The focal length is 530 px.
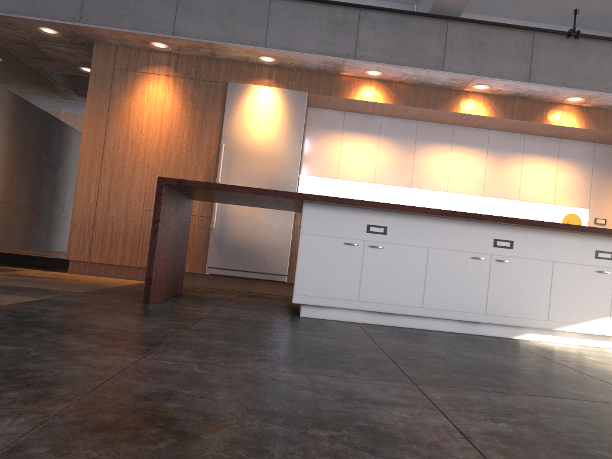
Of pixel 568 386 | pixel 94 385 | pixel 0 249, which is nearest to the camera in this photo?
pixel 94 385

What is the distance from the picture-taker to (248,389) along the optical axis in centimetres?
179

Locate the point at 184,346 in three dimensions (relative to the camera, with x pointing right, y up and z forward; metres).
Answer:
(-0.66, -0.48, 2.44)

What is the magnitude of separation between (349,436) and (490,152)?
622 cm

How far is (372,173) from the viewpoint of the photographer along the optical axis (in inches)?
272

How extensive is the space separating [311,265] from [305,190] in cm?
305

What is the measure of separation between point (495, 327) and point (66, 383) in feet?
11.3

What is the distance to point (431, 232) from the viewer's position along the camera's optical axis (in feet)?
13.9

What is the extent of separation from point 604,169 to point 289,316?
5.23m

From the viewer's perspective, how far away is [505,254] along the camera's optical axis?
4.27 meters

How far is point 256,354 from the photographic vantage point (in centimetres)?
242

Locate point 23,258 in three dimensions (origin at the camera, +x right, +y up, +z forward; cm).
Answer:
(-353, -20, 613)

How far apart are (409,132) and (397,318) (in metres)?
3.43

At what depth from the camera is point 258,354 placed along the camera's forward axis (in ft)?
8.01

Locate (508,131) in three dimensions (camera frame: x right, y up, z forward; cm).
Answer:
(239, 145, 701)

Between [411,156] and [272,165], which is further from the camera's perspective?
[411,156]

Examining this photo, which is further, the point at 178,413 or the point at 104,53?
the point at 104,53

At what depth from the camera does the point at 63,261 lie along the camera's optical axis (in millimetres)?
6152

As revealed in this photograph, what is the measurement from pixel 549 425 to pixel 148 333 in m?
1.90

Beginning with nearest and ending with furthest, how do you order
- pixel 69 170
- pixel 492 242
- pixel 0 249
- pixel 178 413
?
pixel 178 413
pixel 492 242
pixel 0 249
pixel 69 170

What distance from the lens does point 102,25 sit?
573 cm

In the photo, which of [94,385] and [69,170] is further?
[69,170]

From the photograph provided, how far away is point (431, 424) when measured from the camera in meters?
1.61
